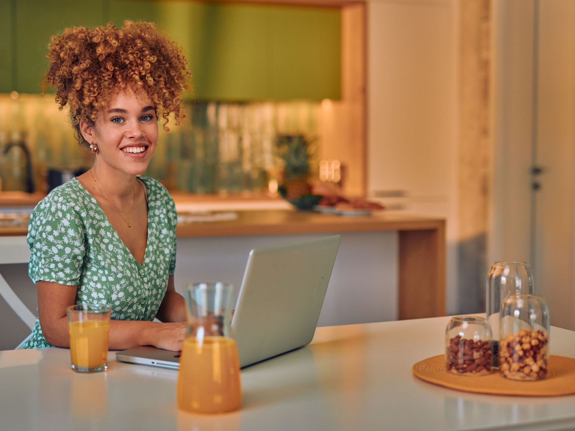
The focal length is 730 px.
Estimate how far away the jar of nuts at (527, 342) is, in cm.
113.7
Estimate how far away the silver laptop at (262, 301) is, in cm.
126.0
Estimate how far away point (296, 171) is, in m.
3.723
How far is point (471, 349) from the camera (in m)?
1.166
